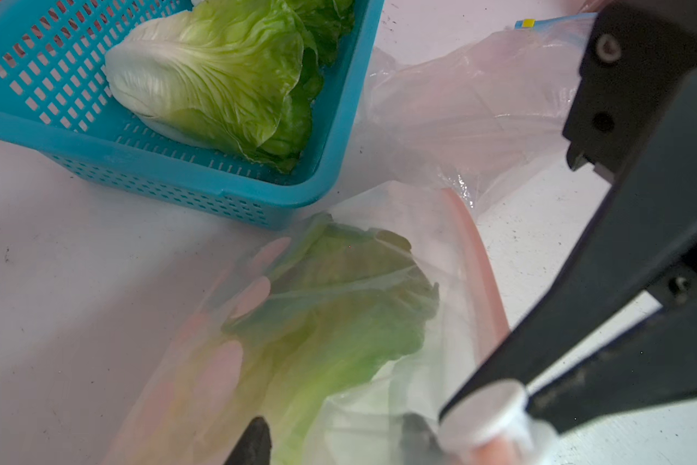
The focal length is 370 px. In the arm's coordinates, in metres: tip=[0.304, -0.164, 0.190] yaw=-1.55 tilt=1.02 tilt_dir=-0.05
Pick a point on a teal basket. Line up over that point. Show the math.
Teal basket: at (18, 81)
Spot straight below the gripper: (305, 458)
Gap right in the image ≈ -0.222 m
Gap up in the image ≈ 0.223 m
Image right, in the arm's axes = (cos(yaw), sin(yaw)) = (cos(-1.55), sin(-1.55)) = (0.021, -1.000)
Image up, in the arm's axes = (-sin(yaw), cos(yaw)) = (1.000, 0.021)
Move = gap right × image right + gap up × image up = -0.222 × (0.021, -1.000) + 0.223 × (1.000, 0.021) = (0.218, 0.227) m
Target = tip + move = (0.304, -0.164) + (0.218, 0.227) = (0.522, 0.063) m
Distance to move = √(0.218² + 0.227²) = 0.315 m
Lined up before the move (within 0.02 m)? 0.315 ≥ 0.02, so no
